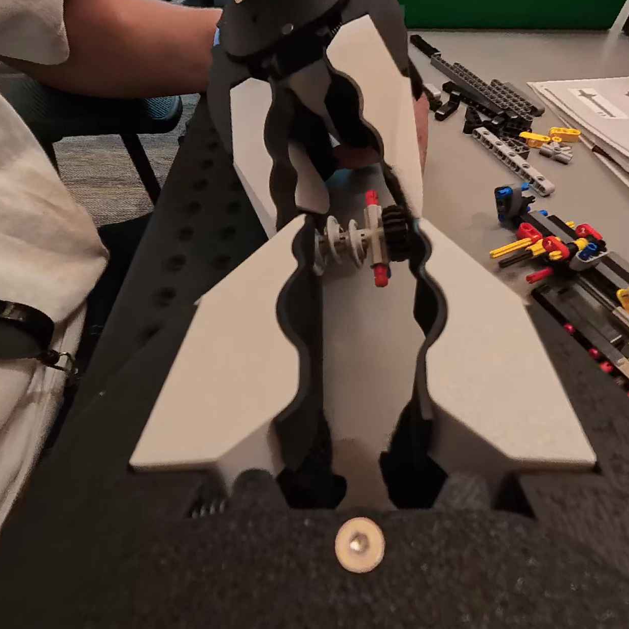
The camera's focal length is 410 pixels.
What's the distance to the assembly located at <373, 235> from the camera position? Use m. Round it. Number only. 0.15
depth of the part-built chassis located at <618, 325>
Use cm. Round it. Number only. 20
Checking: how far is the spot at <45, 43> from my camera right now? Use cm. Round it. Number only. 29
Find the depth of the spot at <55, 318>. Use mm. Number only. 224
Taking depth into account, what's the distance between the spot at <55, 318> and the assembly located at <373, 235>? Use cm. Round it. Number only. 17
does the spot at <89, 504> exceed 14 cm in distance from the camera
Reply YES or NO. NO
